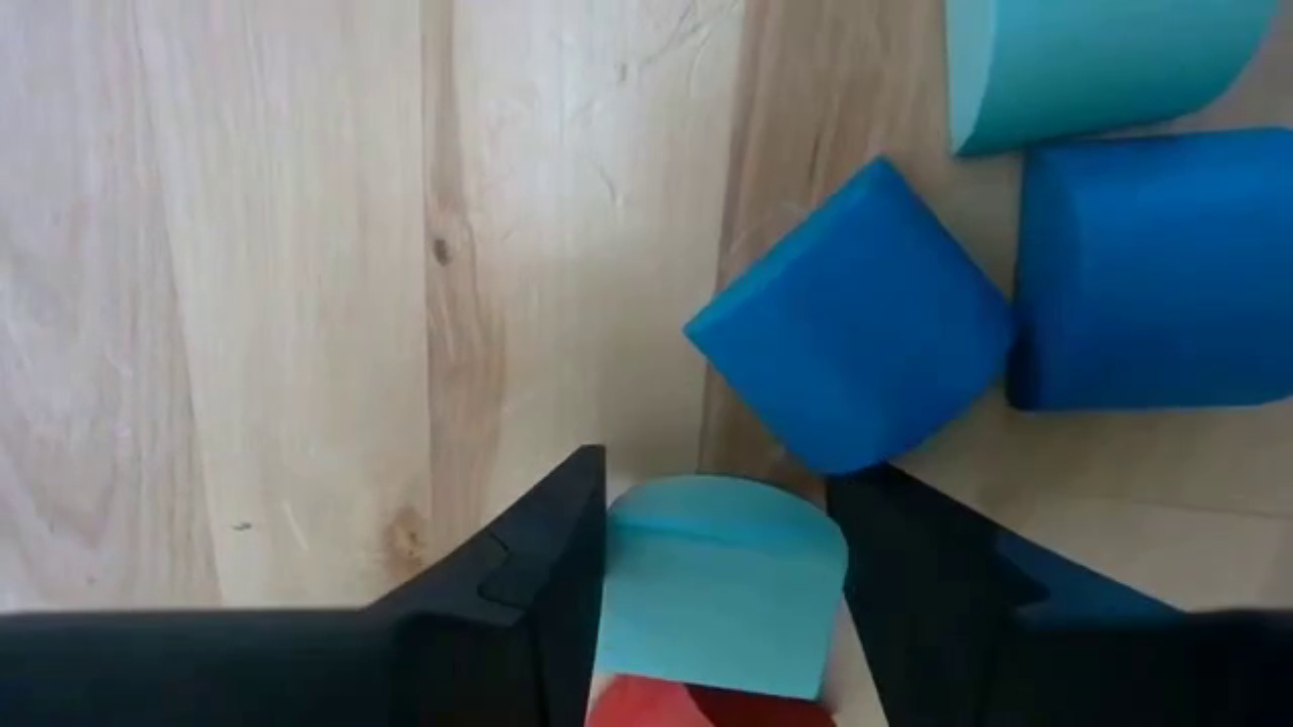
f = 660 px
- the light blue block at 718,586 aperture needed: 3 cm
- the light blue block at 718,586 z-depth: 10 cm
